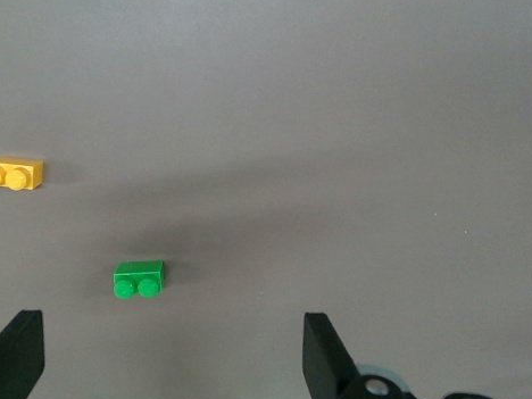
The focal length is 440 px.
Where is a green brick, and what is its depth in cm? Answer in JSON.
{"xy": [143, 277], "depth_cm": 58.6}
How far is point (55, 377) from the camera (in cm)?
65.4
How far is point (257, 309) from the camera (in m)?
0.636
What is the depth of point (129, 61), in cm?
57.1
